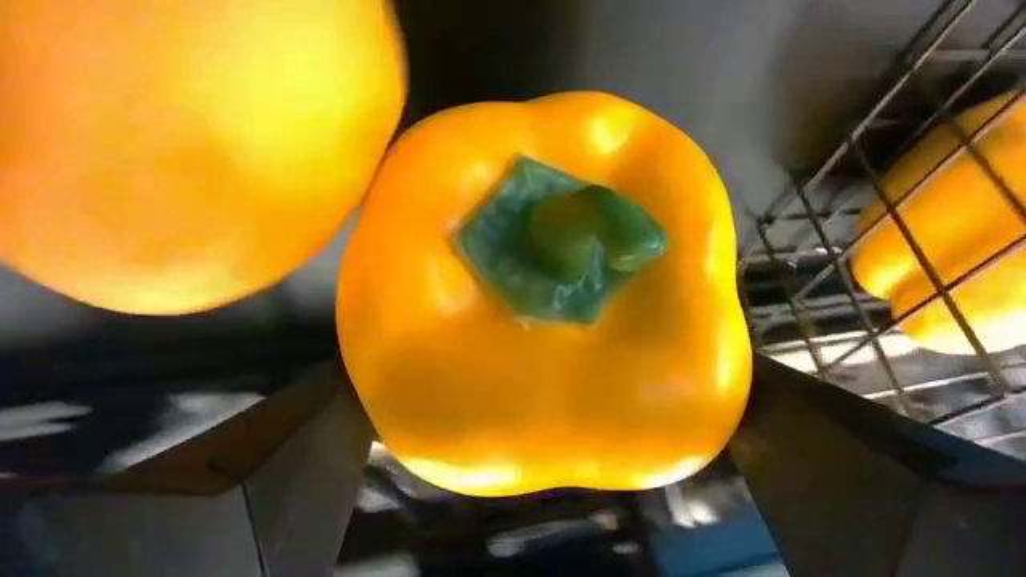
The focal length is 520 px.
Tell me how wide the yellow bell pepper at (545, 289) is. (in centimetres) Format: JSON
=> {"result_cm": 7}
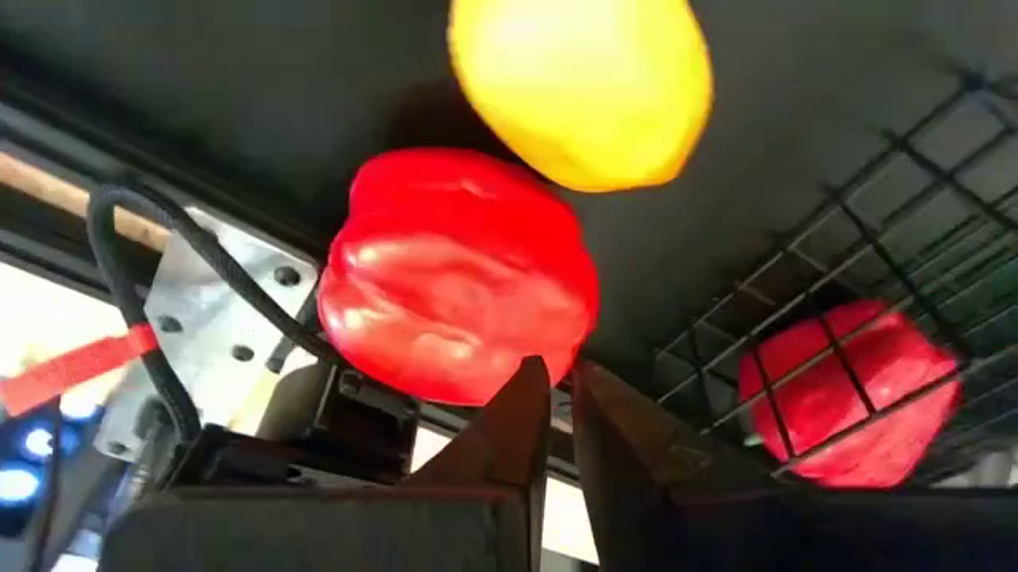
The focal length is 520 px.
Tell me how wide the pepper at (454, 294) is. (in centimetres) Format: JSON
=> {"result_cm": 8}
